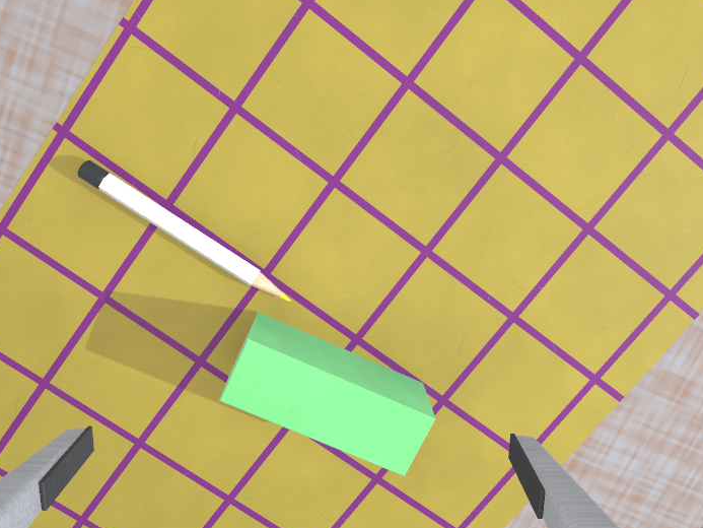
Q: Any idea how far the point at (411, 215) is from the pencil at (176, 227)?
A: approximately 4.6 inches
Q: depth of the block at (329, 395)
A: approximately 10.7 inches
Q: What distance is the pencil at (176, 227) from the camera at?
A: approximately 11.2 inches
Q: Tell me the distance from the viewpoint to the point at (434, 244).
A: approximately 11.8 inches
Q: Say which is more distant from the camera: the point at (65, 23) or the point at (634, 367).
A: the point at (634, 367)
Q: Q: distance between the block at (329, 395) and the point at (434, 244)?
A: approximately 3.6 inches
